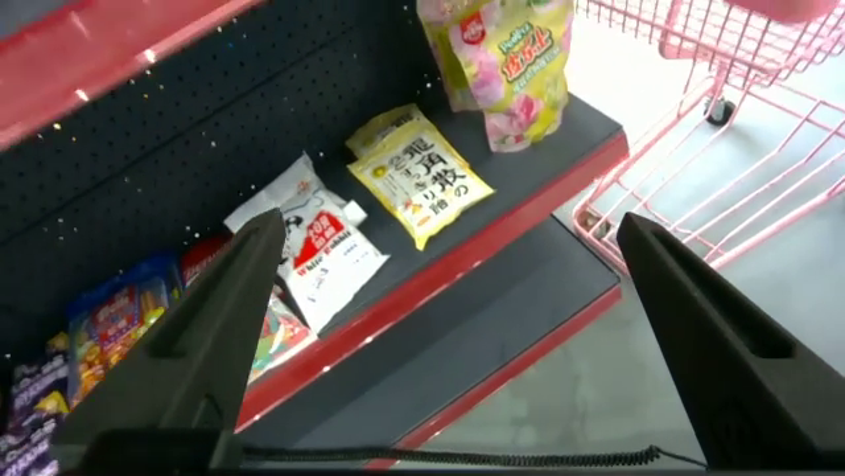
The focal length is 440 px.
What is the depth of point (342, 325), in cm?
56.7
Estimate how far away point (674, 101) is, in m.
1.21
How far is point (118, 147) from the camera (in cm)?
56.5
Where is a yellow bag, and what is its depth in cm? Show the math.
Location: (415, 172)
Edge pixels: (386, 208), (454, 150)
Span in the image = √((454 − 386)² + (208 − 150)²) = 89 px
Real span ≈ 13.3 cm
Distance from the camera = focal length × real span ÷ span in the image = 440 × 13.3 ÷ 89 = 65.8 cm
